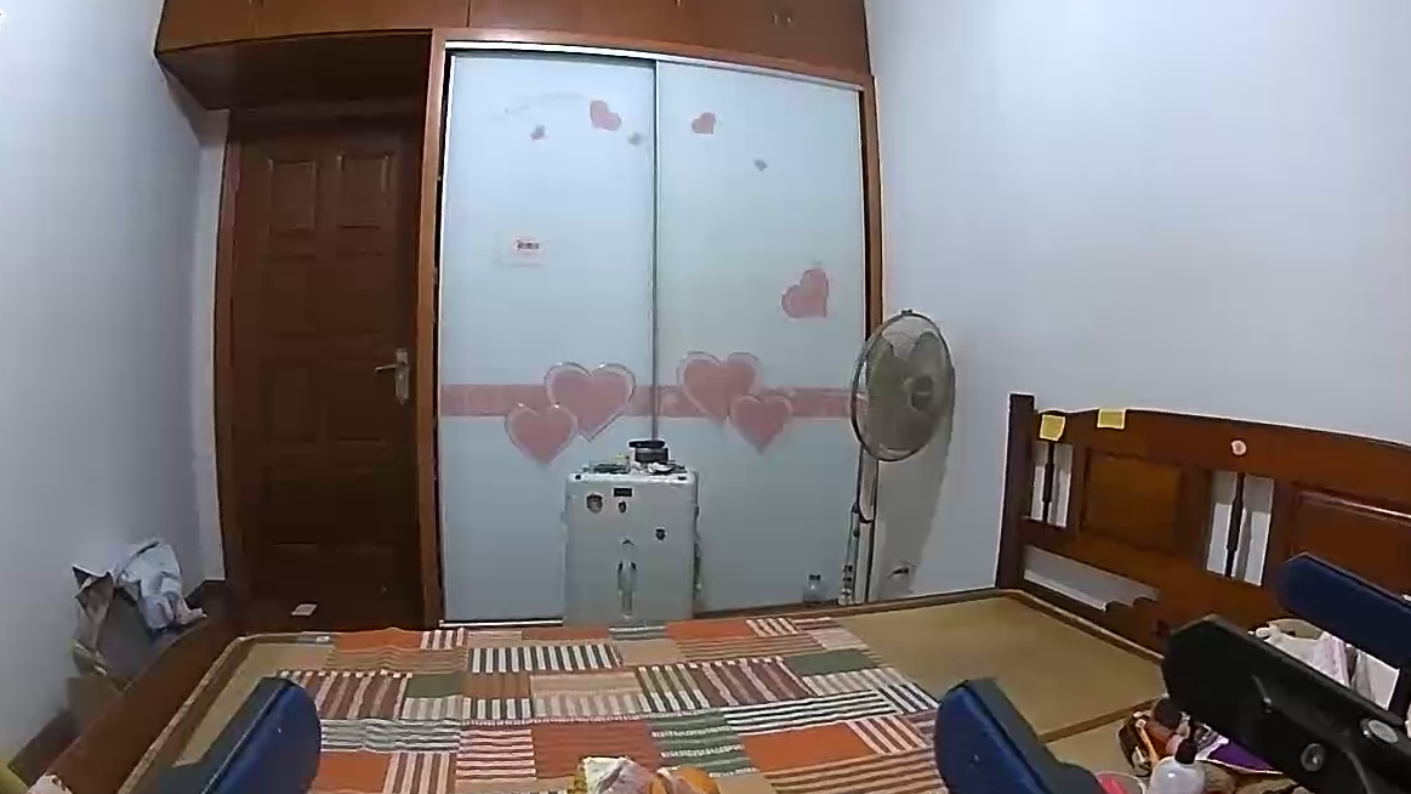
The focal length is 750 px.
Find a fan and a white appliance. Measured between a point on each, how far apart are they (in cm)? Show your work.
Fan: pixel (902, 383), depth: about 199.4 cm
White appliance: pixel (631, 525), depth: about 205.0 cm
Gap in the image plane: about 85.6 cm
Depth gap = 205.0 - 199.4 = 5.6 cm
Distance = sqrt(gap in the image plane^2 + depth gap^2) = sqrt(85.6^2 + 5.6^2) = 85.8 cm
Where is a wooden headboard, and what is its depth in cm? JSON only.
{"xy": [1110, 492], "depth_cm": 145.1}
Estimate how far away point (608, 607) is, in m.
2.082
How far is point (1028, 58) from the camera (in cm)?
159.2
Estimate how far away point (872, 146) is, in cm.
244.5
